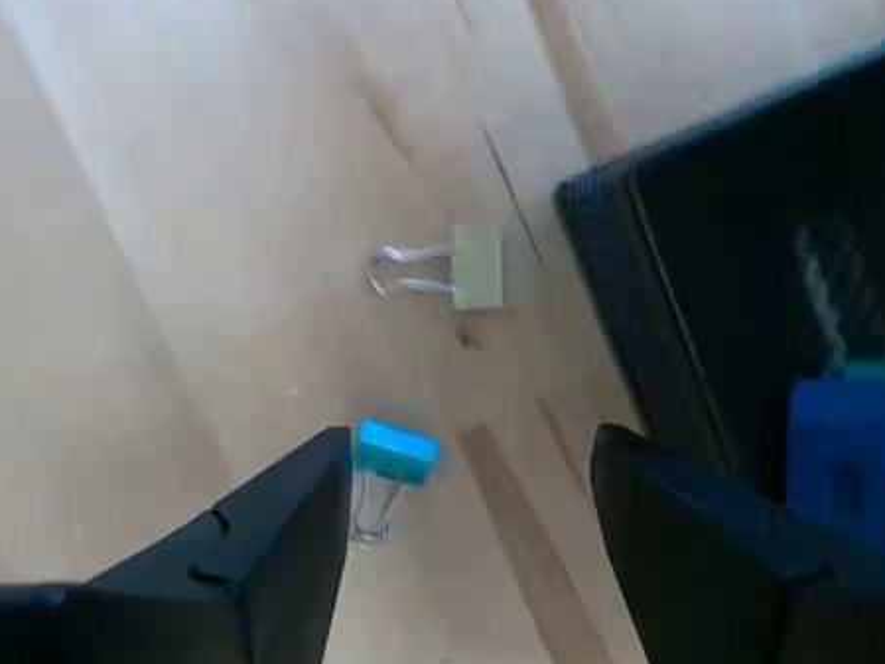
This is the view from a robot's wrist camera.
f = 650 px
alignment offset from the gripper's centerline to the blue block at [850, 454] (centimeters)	right 7.0; down 0.5
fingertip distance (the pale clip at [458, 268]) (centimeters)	3.5
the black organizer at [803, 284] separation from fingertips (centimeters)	7.2
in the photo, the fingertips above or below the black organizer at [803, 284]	below
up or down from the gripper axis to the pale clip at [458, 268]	up
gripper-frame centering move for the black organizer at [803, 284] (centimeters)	right 6.4; up 2.3
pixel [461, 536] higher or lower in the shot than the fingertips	lower
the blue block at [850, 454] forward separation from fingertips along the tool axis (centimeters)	0.9
